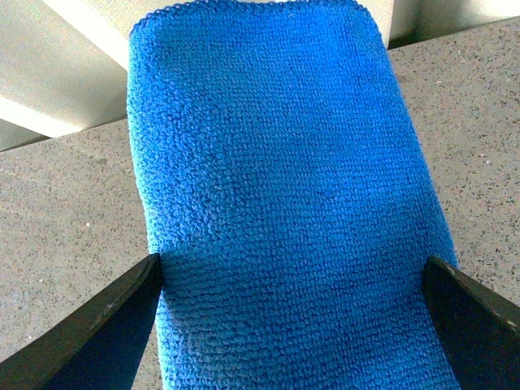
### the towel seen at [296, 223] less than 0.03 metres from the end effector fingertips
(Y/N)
Y

